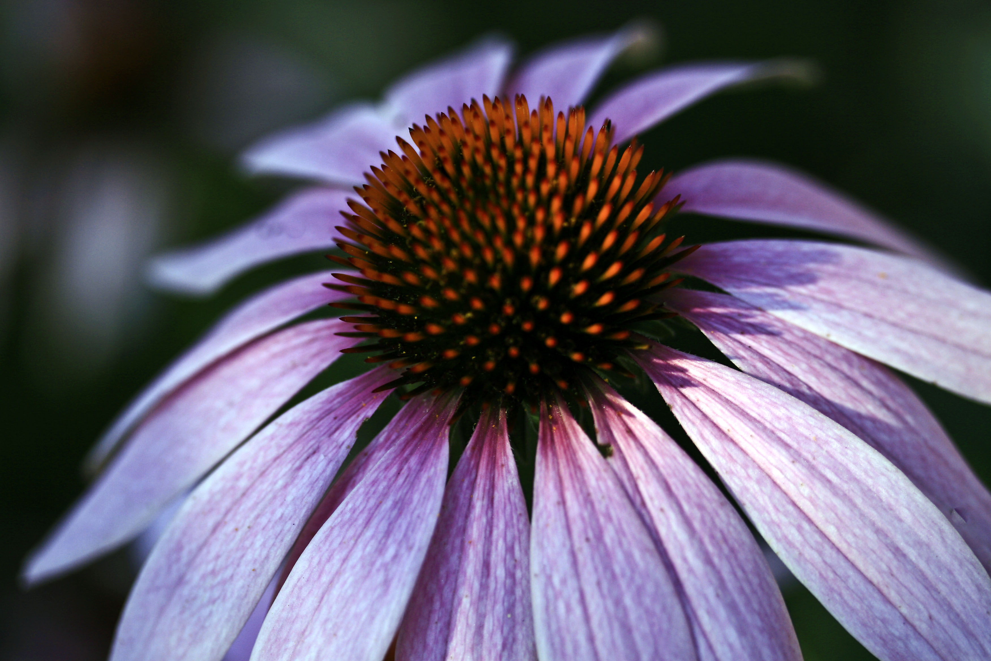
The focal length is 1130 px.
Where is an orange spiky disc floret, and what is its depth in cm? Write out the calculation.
Pixel: (506, 251)
Opposite edges: (337, 304), (676, 197)
Apparent size = √((676 - 337)² + (304 - 197)²) = 355 px
Physical size ≈ 3.1 cm
Distance from the camera = focal length · physical size / apparent size = 1130 · 3.1 / 355 = 9.9 cm
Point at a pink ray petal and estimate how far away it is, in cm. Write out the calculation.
Pixel: (185, 441)
Opposite edges: (25, 578), (334, 319)
Apparent size = √((334 - 25)² + (578 - 319)²) = 403 px
Physical size ≈ 3.8 cm
Distance from the camera = focal length · physical size / apparent size = 1130 · 3.8 / 403 = 10.7 cm
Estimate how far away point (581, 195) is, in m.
0.100
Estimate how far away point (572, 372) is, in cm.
9.6
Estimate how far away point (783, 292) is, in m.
0.097
